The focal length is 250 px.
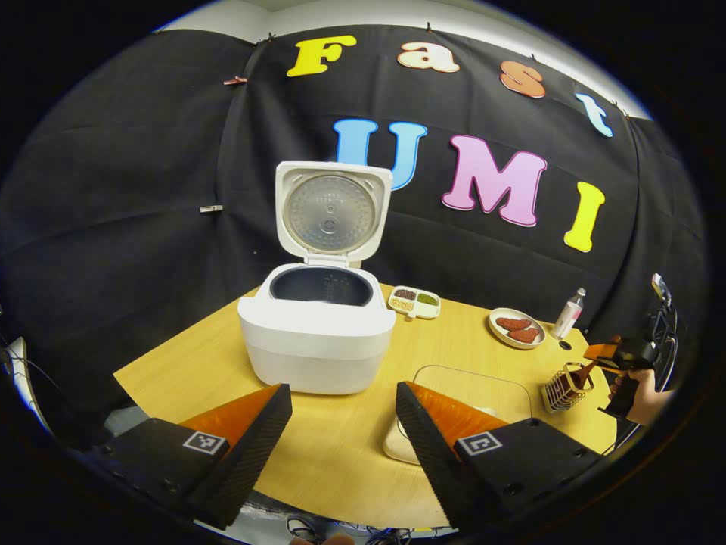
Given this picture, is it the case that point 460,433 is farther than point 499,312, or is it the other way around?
point 499,312

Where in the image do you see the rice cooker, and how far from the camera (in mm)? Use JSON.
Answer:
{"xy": [318, 340], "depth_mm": 291}

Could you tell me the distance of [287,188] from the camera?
1.494 feet

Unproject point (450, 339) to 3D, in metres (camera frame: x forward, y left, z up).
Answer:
(0.580, -0.230, -0.194)

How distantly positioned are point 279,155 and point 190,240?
0.518 metres

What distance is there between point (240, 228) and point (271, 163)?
1.124 ft

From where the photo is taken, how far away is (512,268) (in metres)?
0.767

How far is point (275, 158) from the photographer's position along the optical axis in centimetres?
80.4

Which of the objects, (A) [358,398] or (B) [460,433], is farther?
(A) [358,398]

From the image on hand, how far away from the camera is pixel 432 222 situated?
31.15 inches

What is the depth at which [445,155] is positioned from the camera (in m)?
0.683

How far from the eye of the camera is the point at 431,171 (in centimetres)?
72.1

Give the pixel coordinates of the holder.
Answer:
(566, 387)

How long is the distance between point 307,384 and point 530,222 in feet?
2.826

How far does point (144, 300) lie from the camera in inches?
23.94

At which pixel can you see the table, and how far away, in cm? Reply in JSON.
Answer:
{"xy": [188, 363], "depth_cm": 35.7}

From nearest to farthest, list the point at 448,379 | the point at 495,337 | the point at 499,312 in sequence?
the point at 448,379
the point at 495,337
the point at 499,312

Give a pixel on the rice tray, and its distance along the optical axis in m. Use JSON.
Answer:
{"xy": [468, 393], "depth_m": 0.399}

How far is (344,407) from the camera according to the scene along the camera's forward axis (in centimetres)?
34.6

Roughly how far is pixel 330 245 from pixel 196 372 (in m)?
0.422

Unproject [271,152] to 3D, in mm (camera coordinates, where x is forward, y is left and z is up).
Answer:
(796, 348, 542)
